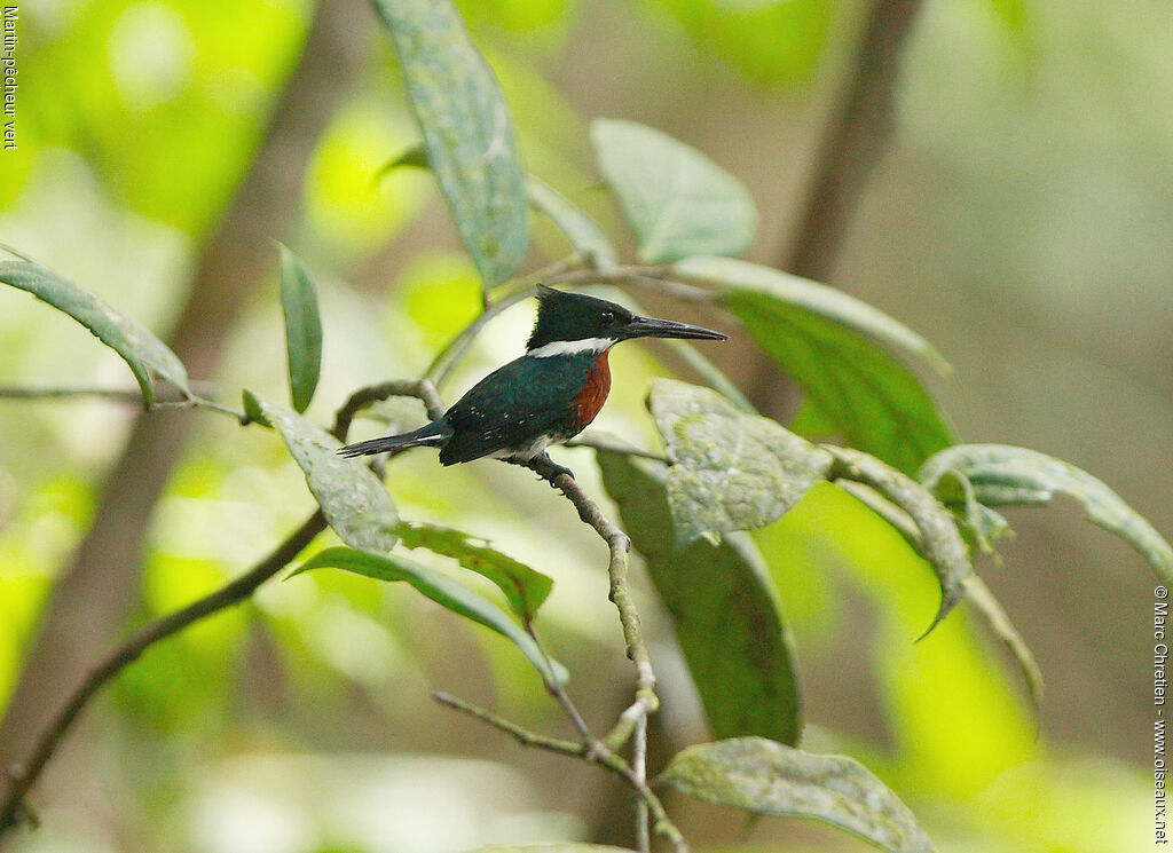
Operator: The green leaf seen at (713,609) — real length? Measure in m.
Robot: About 0.147 m.
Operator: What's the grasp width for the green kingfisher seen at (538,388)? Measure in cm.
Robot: About 6.0 cm.
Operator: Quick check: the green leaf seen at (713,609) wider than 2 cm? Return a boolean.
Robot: True
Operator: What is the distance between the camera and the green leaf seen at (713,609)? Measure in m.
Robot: About 0.742 m.
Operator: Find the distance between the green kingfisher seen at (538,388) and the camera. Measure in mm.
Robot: About 803 mm.
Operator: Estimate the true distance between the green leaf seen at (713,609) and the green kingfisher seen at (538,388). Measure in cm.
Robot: About 13.9 cm.
